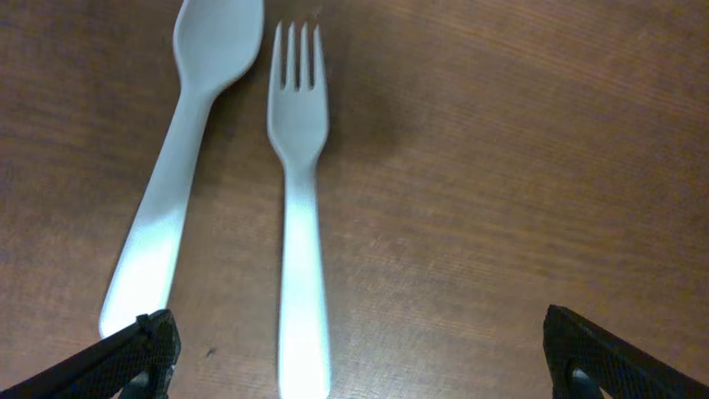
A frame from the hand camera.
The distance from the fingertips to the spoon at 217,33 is 12.8 centimetres.
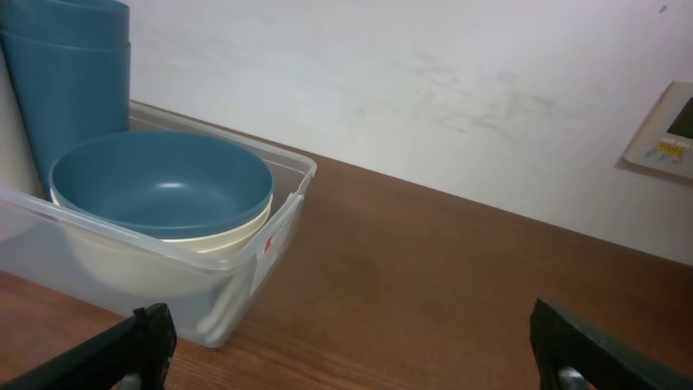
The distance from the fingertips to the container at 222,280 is 15.4 centimetres.
